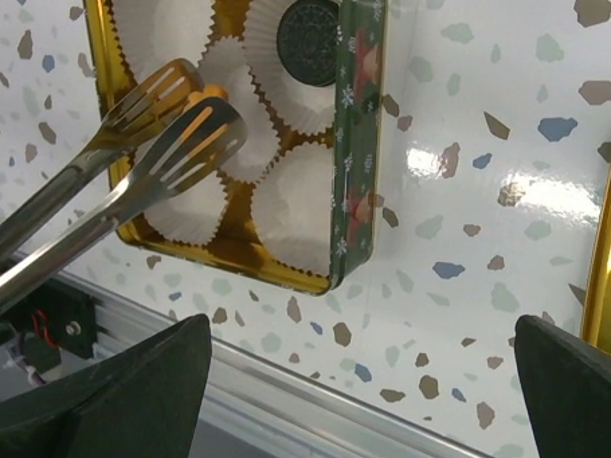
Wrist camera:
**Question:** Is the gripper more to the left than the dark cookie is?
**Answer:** No

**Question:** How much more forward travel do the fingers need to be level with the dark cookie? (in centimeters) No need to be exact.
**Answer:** 20

